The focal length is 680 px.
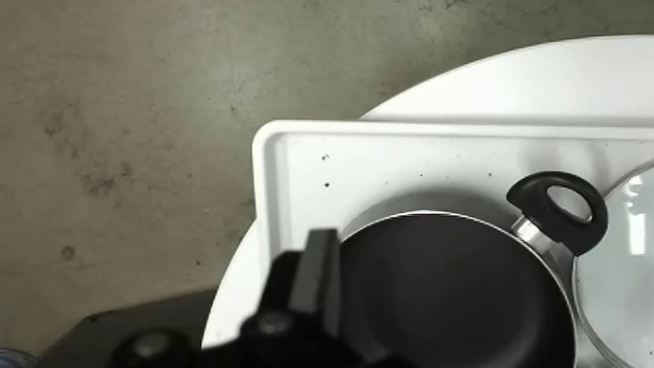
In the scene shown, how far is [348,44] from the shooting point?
4.806 feet

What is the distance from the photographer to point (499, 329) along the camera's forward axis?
709mm

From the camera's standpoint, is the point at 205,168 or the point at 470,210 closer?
the point at 470,210

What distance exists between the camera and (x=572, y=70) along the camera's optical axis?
61.8cm

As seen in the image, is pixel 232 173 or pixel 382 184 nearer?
pixel 382 184

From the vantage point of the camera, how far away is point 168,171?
1684 mm

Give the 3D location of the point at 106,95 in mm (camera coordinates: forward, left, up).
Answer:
(1667, 516, 209)

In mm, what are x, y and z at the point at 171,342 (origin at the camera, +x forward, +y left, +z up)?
(110, 24, -25)

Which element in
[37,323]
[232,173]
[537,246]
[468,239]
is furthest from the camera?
[37,323]

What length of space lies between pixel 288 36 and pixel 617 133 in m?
0.998

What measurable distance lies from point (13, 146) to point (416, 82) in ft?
3.375

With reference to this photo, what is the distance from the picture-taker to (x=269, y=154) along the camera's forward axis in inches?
28.11

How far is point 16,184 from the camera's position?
180.6 cm

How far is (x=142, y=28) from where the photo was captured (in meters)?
1.590

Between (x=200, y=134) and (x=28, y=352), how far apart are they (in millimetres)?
819

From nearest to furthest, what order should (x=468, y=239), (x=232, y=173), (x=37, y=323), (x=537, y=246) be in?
(x=537, y=246)
(x=468, y=239)
(x=232, y=173)
(x=37, y=323)

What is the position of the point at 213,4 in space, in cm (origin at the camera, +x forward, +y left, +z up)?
(152.5, 24.6, 39.6)

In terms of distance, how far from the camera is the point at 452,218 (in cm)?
67.3

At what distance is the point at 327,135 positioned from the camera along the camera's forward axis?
70.5cm

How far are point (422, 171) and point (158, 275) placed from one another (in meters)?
1.237

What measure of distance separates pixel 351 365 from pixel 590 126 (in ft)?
1.898

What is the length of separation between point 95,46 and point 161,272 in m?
0.572

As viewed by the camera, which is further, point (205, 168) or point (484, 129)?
point (205, 168)
